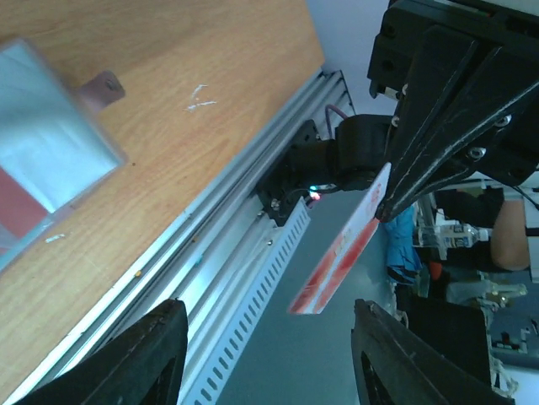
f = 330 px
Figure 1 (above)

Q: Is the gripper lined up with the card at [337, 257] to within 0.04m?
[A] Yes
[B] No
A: A
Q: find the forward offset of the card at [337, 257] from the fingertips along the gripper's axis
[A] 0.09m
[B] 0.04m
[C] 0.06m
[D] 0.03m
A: D
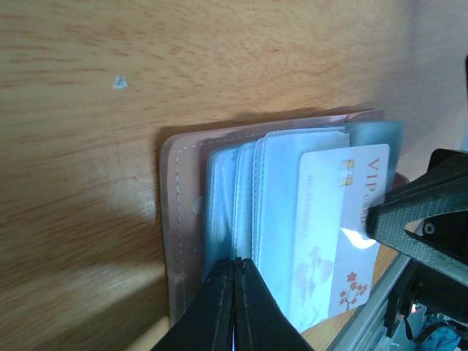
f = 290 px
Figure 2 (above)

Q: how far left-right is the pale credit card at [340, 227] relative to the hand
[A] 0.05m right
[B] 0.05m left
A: A
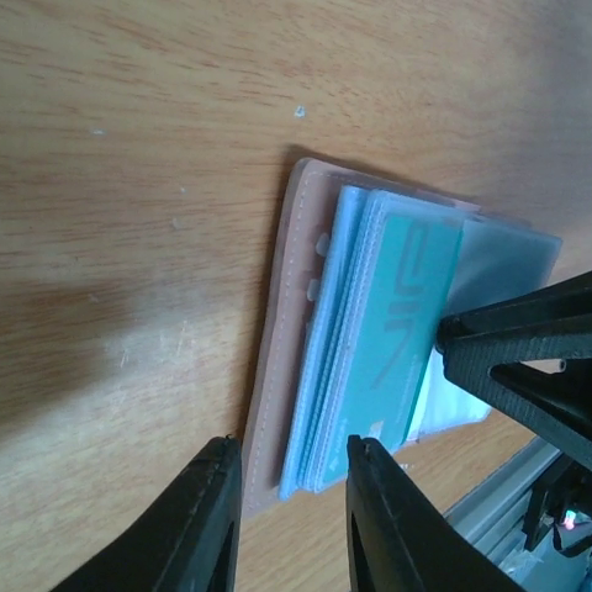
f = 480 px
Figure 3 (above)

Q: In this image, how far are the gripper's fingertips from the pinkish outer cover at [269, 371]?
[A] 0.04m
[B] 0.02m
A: A
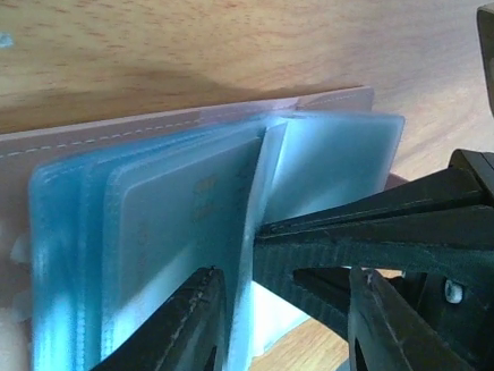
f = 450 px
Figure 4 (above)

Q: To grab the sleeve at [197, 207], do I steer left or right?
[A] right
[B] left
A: B
